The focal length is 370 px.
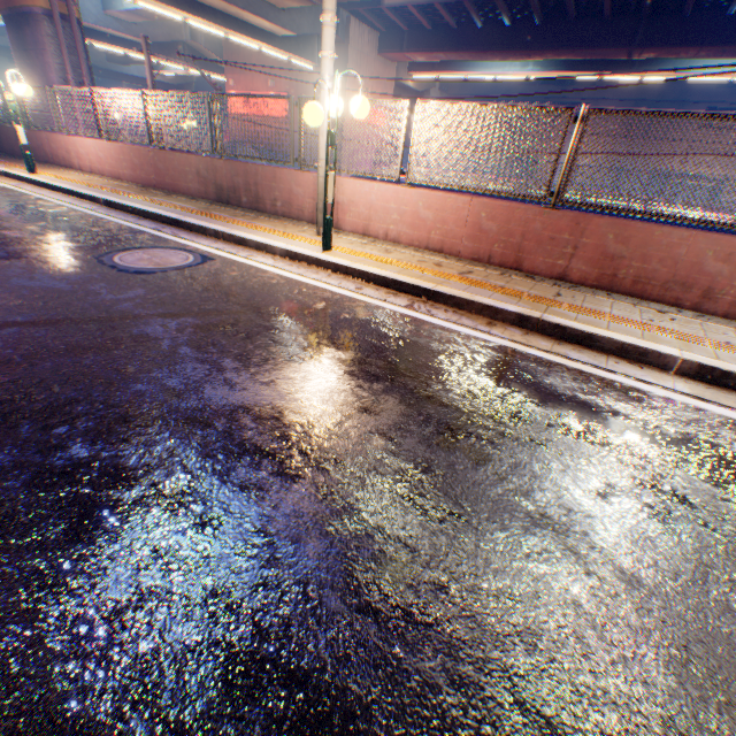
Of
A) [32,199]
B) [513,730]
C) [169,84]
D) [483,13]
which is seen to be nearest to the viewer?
[513,730]

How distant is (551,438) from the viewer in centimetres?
268

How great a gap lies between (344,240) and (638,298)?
488 cm

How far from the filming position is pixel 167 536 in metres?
1.72

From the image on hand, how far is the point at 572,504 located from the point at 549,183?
4.97 metres

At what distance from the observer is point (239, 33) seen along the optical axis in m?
19.8

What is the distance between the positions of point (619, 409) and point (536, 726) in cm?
257

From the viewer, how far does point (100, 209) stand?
26.8ft

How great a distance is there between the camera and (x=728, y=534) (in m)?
2.08

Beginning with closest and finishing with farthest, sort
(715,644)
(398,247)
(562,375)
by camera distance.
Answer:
(715,644) < (562,375) < (398,247)

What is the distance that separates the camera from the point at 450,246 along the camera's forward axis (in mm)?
6508

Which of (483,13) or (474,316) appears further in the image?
(483,13)

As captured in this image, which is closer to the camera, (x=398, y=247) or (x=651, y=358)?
(x=651, y=358)

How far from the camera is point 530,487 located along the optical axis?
7.34 ft

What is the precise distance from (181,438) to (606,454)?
2855 mm

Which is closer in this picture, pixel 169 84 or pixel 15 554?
pixel 15 554

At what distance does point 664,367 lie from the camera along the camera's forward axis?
3.82 meters

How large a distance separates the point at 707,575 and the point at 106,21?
1504 inches

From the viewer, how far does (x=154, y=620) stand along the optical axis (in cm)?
142

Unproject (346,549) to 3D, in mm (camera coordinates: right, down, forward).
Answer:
(-102, 868, 1763)

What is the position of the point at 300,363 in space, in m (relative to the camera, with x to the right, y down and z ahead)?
(-0.59, -0.04, 3.24)

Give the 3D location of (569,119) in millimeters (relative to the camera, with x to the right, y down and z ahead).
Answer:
(2734, -3372, 4984)

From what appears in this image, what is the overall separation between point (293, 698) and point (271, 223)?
7.94 meters
